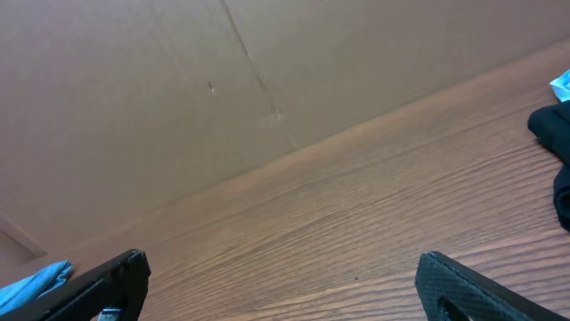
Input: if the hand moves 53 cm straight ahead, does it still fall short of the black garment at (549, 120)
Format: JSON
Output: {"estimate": false}
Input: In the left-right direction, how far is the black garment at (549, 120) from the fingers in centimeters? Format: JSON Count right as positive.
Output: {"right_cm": 29.5}
